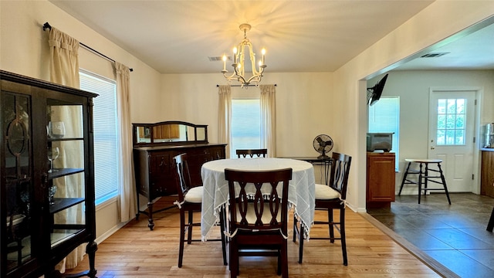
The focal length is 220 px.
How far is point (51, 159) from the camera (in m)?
1.60
